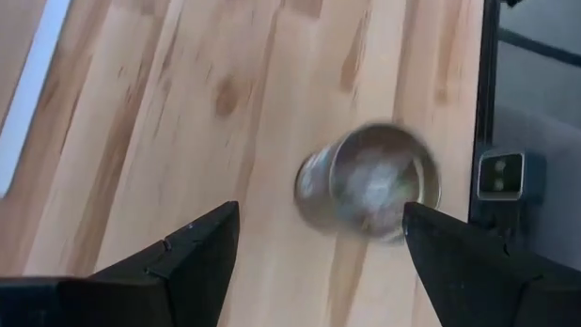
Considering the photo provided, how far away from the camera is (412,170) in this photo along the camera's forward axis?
21.4 cm

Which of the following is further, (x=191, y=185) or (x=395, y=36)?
(x=395, y=36)

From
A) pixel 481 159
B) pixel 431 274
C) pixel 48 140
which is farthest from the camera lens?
pixel 481 159

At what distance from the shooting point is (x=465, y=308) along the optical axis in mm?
72

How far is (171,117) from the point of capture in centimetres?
25.2

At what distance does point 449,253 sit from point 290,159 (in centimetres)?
19.8

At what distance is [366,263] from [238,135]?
0.16 metres

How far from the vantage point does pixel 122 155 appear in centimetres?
24.0

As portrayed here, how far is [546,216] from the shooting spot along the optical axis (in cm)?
44.0

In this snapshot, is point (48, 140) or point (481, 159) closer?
point (48, 140)

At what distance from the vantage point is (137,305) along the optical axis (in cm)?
4.9

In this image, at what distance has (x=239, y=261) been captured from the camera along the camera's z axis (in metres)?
0.25

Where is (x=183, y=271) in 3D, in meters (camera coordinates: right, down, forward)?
(-0.023, 0.023, 0.065)

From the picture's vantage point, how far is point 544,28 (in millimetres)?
1524

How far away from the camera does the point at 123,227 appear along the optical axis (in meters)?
0.23

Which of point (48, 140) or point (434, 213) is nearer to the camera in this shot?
point (434, 213)

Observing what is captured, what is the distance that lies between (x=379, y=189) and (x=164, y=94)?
0.19m

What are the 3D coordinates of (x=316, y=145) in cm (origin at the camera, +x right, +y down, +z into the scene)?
(2.3, -1.6, 27.6)

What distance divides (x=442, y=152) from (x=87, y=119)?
31.8cm

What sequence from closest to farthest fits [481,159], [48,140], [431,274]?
1. [431,274]
2. [48,140]
3. [481,159]

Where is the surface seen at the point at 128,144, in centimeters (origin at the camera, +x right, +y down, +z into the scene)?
(-12.9, -1.5, 24.2)

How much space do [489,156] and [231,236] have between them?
0.938 feet

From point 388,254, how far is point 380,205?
0.306ft
